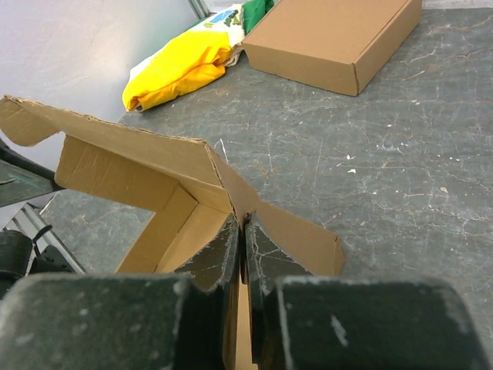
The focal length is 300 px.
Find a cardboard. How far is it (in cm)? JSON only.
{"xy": [331, 45], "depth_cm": 47.8}
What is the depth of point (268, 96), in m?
0.574
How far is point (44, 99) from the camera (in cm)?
69.6
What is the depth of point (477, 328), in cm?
28.0
